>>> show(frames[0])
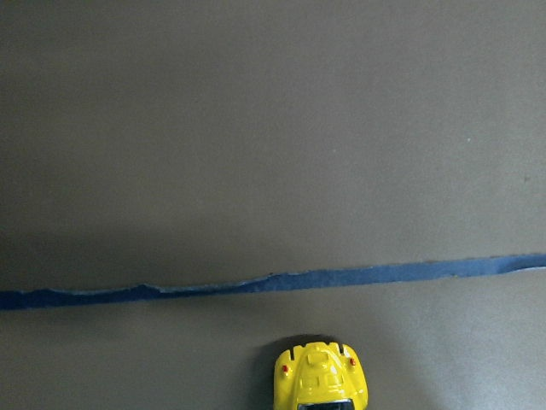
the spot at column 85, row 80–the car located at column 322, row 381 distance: 0.170 m
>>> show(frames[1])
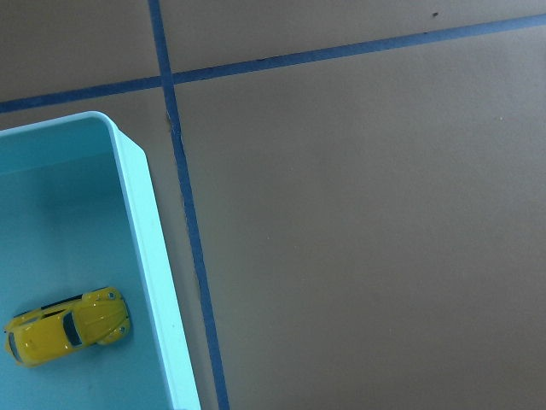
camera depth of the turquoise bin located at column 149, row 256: 0.304 m
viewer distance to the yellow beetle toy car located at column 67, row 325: 0.336 m
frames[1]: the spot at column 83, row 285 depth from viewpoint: 0.370 m
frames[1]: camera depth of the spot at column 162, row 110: 0.369 m
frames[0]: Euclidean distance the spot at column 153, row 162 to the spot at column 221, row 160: 0.031 m
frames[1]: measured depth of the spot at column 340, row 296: 0.380 m
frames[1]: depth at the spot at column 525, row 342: 0.387 m
